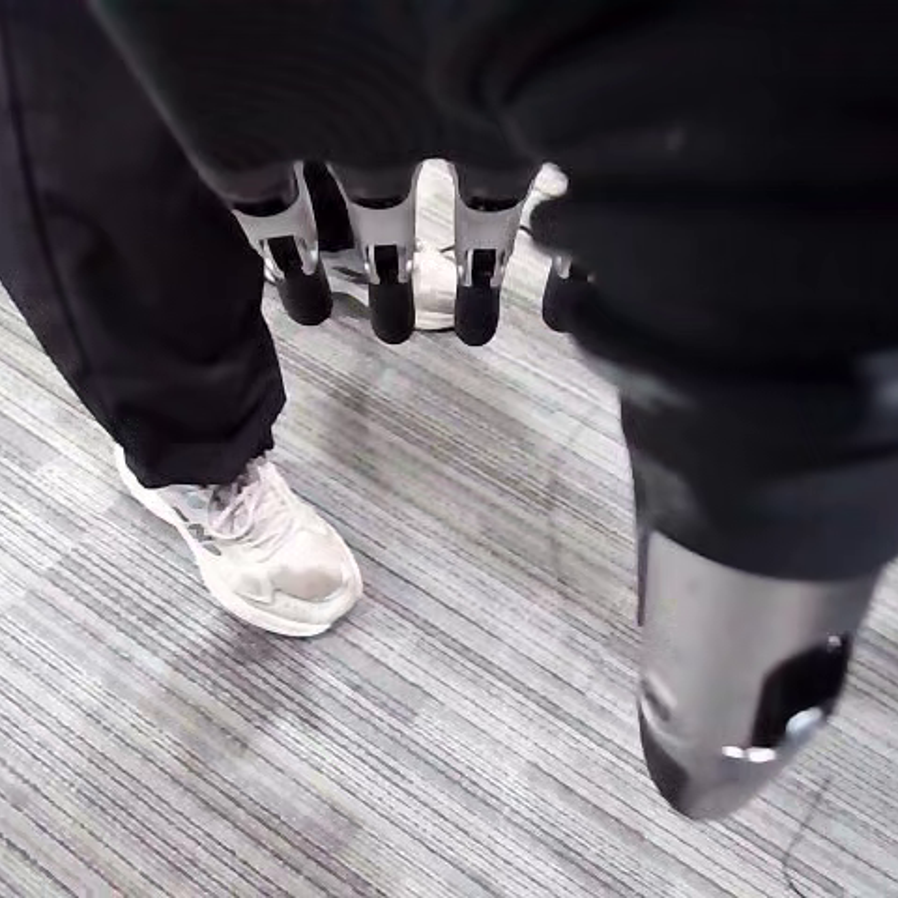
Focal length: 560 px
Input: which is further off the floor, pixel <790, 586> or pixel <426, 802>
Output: pixel <790, 586>
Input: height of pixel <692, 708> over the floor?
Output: 17.1 inches
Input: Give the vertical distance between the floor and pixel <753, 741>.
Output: 17.0 inches
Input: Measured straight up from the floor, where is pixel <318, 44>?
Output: 19.3 inches
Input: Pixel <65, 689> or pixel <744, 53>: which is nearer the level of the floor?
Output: pixel <65, 689>
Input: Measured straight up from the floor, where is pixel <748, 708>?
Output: 17.3 inches
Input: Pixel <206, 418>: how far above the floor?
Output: 8.1 inches
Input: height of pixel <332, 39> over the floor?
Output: 19.4 inches
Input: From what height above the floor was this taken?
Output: 20.7 inches
